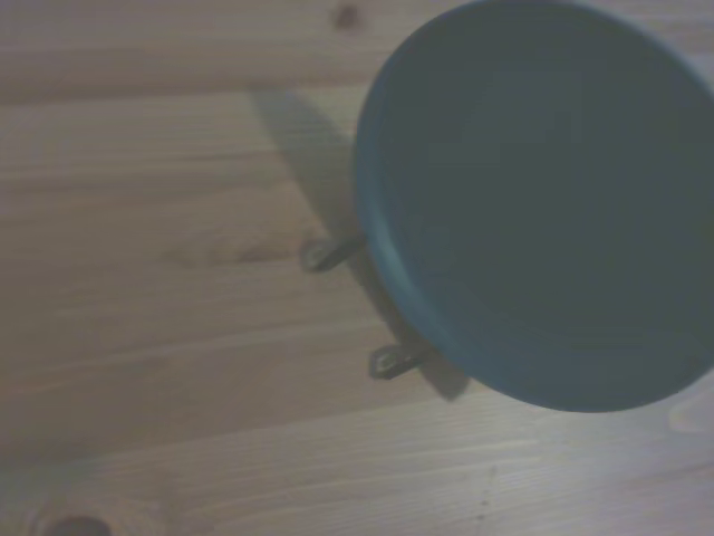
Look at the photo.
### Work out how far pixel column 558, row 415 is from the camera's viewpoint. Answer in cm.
Maybe 40.4 cm.

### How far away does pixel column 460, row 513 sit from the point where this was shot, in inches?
Around 14.9 in.

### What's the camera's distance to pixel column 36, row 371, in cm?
Approximately 34.6 cm.

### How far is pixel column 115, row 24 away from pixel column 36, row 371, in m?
Just about 0.196 m.

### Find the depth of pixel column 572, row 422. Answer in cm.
Somewhere near 40.5 cm.

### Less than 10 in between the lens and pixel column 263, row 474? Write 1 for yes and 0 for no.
0

